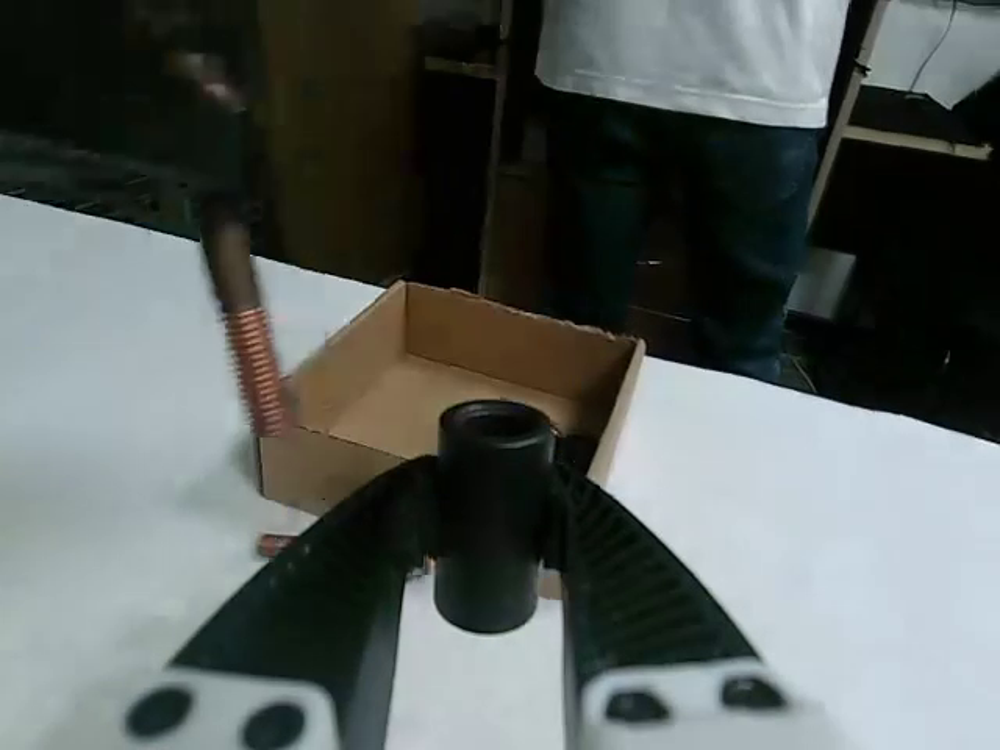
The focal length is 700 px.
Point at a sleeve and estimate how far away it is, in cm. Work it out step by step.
Position in the image: (492, 539)
Edges: (487, 634), (500, 400)
Size in pixels = √((500 - 487)² + (634 - 400)²) = 234 px
Real size ≈ 4.6 cm
Depth = focal length × real size / size in pixels = 700 × 4.6 / 234 = 13.8 cm
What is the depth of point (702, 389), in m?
0.482
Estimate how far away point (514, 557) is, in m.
0.133
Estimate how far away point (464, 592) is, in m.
0.136
